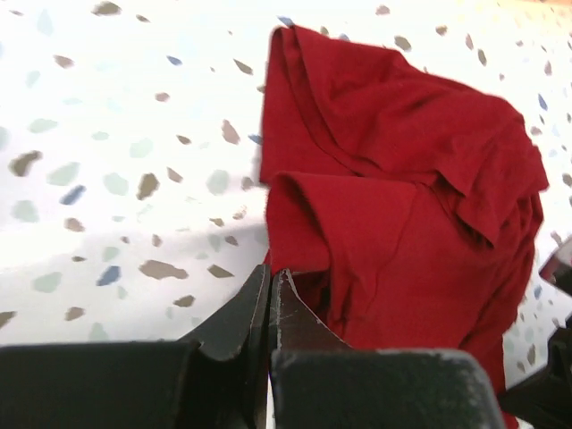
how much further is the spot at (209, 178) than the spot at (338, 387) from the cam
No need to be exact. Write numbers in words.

twenty-three centimetres

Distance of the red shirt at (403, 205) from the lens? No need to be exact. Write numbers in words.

twenty-nine centimetres

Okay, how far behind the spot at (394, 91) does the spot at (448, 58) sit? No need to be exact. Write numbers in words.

six centimetres

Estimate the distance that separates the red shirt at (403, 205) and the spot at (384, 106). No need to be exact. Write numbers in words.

nine centimetres

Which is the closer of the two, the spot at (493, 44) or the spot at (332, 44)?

the spot at (332, 44)

